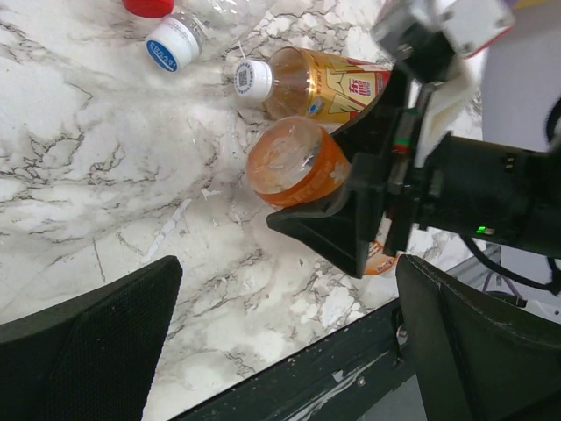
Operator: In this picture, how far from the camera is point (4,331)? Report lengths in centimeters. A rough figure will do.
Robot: 8 cm
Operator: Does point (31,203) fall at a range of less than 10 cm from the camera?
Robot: no
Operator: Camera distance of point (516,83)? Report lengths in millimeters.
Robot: 697 mm
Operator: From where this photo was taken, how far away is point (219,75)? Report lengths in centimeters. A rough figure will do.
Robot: 33 cm
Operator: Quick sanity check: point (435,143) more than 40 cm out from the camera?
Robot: no
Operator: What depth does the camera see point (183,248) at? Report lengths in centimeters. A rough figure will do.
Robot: 31 cm
